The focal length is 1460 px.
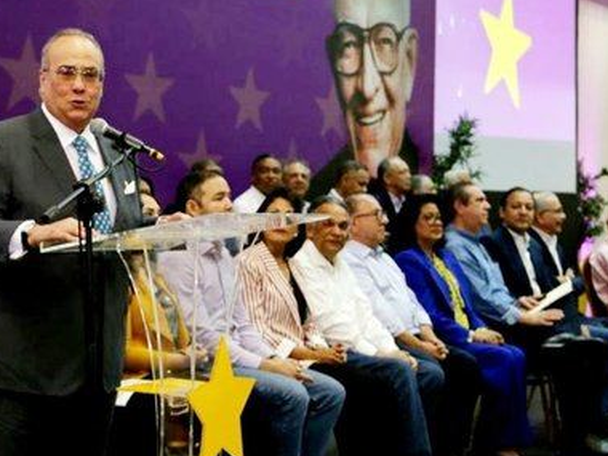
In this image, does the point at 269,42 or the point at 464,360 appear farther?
the point at 269,42

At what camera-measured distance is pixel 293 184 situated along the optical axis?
8.14 meters

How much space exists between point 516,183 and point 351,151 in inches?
102

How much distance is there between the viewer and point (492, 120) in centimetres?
1133

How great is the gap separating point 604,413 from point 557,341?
2.05ft

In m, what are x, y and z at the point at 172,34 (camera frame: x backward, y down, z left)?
(-7.97, -1.05, 0.72)

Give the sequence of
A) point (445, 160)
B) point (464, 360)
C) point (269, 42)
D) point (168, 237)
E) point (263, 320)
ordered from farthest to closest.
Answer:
point (445, 160), point (269, 42), point (464, 360), point (263, 320), point (168, 237)

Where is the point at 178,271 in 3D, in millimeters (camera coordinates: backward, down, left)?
(-3368, 100, 289)

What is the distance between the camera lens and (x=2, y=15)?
686cm

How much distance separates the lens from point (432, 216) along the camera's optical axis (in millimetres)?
6507

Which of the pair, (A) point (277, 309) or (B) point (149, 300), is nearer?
(B) point (149, 300)

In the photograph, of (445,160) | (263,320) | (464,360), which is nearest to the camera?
(263,320)

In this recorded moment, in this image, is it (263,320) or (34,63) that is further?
(34,63)

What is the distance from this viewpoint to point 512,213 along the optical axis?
735 centimetres

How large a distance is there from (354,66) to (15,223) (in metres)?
6.80

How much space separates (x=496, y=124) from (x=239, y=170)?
3.50m

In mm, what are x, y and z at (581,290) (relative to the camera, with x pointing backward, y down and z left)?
(-7918, 337, -1496)

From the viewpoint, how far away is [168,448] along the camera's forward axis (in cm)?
331

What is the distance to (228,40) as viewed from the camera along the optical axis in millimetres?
8401

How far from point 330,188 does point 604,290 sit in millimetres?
1867

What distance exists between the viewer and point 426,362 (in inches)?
238

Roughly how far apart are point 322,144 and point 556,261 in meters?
2.14

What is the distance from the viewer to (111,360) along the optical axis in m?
3.21
